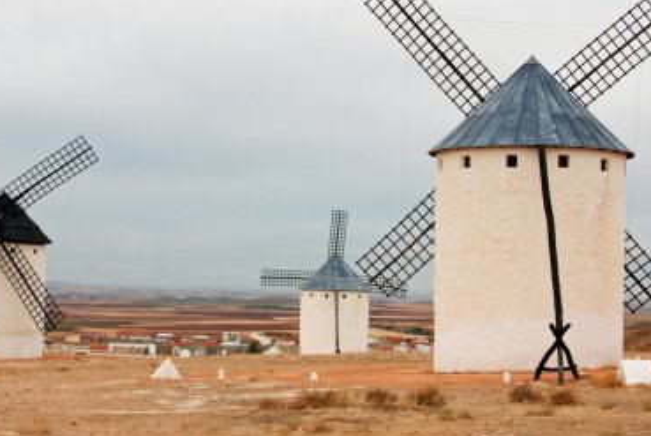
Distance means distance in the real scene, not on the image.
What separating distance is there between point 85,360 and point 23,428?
78.7 feet

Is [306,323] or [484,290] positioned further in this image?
[306,323]

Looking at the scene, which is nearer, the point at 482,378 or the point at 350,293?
the point at 482,378

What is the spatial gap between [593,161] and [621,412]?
9880mm

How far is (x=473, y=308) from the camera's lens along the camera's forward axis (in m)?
26.1

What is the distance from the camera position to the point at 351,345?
5044 cm

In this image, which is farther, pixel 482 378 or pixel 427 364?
pixel 427 364

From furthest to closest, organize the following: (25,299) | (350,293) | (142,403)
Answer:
1. (350,293)
2. (25,299)
3. (142,403)

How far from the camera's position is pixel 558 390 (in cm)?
2009

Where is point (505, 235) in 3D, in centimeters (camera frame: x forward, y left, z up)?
(2570, -431, -42)

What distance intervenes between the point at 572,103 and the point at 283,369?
11.7 meters

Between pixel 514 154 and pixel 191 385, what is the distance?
31.7 feet

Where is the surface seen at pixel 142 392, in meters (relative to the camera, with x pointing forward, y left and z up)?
(24.57, 4.22, -4.02)

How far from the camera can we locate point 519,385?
21.4m

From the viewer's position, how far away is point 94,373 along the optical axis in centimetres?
3211

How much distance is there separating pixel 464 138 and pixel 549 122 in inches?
82.6

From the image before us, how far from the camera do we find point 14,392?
25061mm

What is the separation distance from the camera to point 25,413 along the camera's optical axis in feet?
65.8

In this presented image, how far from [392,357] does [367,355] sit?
6.96 feet

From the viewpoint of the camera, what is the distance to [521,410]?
18147mm

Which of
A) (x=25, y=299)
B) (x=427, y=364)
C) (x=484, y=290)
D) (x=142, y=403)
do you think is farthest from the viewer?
(x=25, y=299)

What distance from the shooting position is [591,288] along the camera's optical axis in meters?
26.0

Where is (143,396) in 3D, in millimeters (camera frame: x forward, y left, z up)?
(23661, 4025, -3945)
